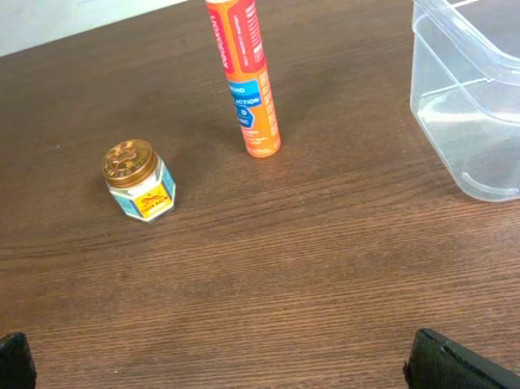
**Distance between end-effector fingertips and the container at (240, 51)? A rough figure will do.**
20 centimetres

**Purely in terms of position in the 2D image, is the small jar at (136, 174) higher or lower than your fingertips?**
higher

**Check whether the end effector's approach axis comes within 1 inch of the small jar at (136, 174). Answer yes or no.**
no

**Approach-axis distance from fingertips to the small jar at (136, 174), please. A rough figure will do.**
18 centimetres

